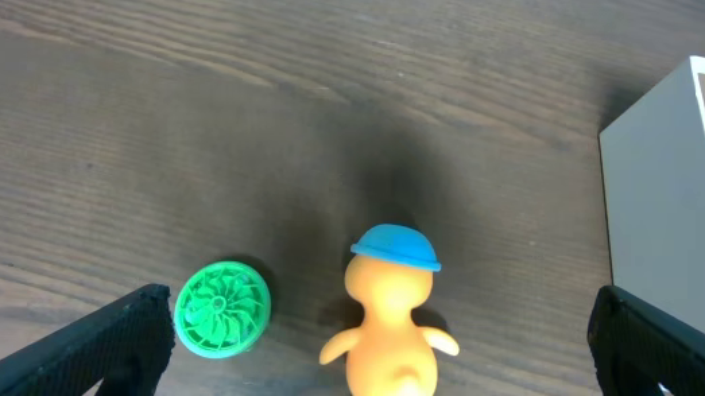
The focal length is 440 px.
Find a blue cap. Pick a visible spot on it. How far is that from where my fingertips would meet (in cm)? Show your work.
Where the fingertips would meet: pixel (370, 309), depth ~ 9.5 cm
Blue cap: pixel (394, 243), depth ~ 25.1 cm
Forward = object depth - fingertip depth = 25.1 - 9.5 = 15.6 cm
Right of the fingertips ~ 1.2 cm
Down from the fingertips ~ 1.7 cm
Straight-line distance = sqrt(forward**2 + right**2 + down**2) = sqrt(15.6**2 + 1.2**2 + 1.7**2) = 15.7 cm
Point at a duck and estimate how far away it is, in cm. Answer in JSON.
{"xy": [391, 367], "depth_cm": 21.9}
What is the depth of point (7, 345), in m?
0.244
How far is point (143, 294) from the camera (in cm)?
8.7
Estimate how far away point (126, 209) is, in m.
0.286
